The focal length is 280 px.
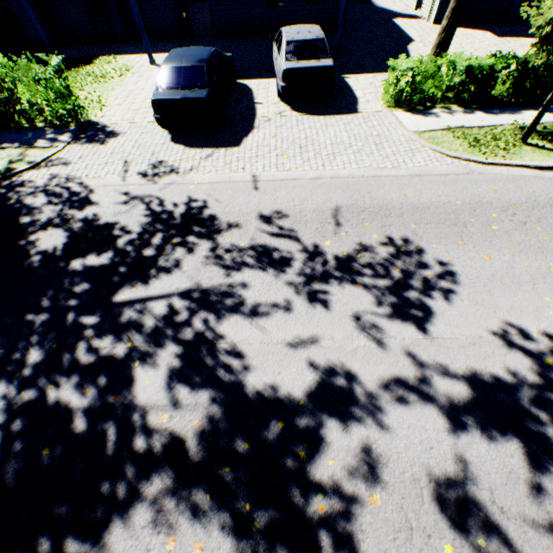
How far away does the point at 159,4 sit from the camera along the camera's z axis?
46.5 feet

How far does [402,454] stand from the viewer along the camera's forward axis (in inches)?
138

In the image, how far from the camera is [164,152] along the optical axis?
7984 mm

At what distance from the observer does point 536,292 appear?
484 cm

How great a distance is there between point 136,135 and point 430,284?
9.33 meters

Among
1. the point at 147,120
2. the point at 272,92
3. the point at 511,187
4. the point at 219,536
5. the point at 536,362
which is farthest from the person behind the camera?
the point at 272,92

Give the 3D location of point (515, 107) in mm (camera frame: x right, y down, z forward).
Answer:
(7581, -5360, 8773)

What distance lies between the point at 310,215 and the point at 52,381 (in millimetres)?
5519

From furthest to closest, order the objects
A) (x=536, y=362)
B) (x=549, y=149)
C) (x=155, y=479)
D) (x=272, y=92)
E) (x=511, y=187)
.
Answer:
(x=272, y=92)
(x=549, y=149)
(x=511, y=187)
(x=536, y=362)
(x=155, y=479)

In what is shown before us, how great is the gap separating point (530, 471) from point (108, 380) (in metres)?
5.77

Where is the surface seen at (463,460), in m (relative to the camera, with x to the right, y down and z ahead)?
(2.34, 2.30, 3.46)

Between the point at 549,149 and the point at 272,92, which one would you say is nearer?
the point at 549,149

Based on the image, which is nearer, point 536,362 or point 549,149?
point 536,362

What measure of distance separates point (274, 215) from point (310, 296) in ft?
7.49

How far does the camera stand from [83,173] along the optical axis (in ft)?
24.8

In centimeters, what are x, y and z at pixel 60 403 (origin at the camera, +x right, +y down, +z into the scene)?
(-316, 185, 404)

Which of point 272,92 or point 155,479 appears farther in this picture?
point 272,92

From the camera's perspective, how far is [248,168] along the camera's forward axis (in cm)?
740

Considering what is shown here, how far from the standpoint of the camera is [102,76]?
470 inches

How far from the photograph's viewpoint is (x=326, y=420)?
378cm

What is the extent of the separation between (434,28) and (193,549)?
862 inches

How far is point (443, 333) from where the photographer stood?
4.45 meters

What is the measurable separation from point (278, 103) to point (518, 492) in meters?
11.2
